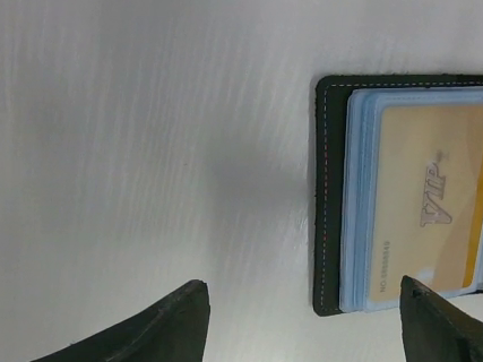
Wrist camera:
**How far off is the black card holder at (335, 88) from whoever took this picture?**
16.4 cm

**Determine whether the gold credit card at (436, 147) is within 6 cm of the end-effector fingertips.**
no

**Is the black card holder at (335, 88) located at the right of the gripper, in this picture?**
yes

